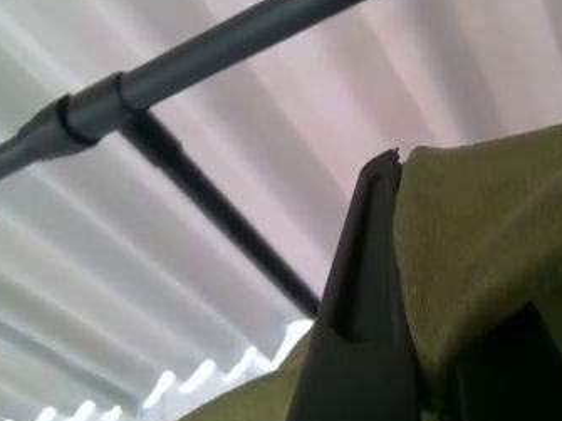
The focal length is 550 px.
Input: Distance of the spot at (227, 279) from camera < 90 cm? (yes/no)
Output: No.
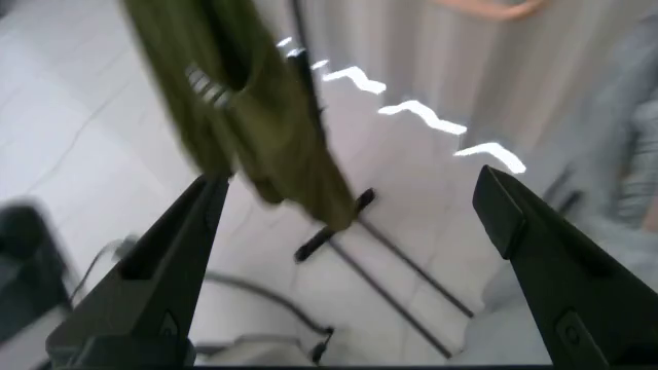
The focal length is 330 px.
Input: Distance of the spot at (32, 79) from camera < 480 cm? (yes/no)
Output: Yes.
